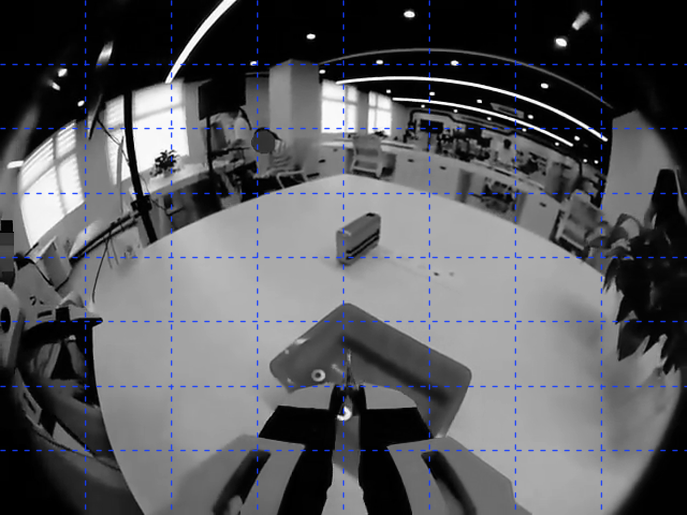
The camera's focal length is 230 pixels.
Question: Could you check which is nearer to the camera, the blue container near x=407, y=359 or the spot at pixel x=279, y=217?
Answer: the blue container near x=407, y=359

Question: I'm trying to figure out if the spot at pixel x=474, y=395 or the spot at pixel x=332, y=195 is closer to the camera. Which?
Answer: the spot at pixel x=474, y=395

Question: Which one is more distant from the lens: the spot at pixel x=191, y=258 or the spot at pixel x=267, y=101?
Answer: the spot at pixel x=267, y=101

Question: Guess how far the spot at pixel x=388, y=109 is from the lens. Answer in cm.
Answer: 531.1 centimetres

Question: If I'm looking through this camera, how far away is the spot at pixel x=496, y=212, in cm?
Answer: 326.2 centimetres

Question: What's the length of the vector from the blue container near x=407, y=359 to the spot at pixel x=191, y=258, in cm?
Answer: 48.4 centimetres

